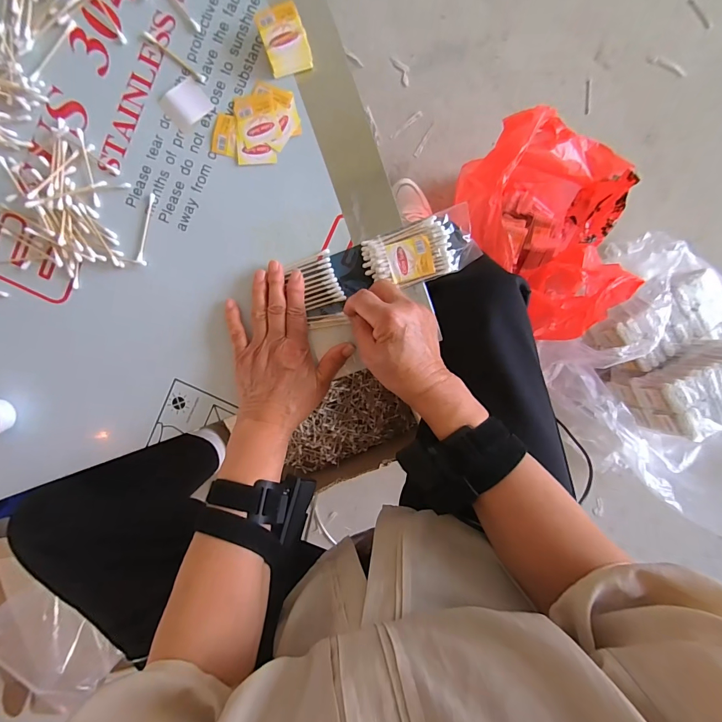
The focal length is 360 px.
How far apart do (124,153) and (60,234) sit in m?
0.105

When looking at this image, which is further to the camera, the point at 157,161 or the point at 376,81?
the point at 376,81

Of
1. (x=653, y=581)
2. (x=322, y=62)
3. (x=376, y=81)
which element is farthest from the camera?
(x=376, y=81)

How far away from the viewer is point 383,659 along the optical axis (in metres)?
0.206

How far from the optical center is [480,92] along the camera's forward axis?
0.804 metres

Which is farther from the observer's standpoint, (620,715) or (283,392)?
(283,392)

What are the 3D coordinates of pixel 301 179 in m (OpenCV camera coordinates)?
(-0.062, -0.188, 0.378)

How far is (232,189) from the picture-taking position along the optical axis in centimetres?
37.8

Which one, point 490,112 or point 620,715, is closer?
point 620,715

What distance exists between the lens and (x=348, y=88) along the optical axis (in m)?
0.370

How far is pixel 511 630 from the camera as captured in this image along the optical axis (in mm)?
217

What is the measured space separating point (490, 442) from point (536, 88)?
0.874 m

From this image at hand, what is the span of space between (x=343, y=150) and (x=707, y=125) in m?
0.946

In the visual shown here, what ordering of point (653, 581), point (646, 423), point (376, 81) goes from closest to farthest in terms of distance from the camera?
1. point (653, 581)
2. point (646, 423)
3. point (376, 81)

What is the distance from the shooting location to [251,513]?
12.23 inches

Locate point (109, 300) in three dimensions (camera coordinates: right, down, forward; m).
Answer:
(-0.268, -0.065, 0.387)

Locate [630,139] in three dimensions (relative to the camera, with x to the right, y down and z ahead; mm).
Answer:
(597, -492, 807)

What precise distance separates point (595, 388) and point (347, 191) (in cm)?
54.4

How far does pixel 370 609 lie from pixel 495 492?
0.134m

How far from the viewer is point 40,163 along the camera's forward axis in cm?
36.5

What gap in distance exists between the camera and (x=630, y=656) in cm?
19.4

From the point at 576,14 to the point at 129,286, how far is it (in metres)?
1.048

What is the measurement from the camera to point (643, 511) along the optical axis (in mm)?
849
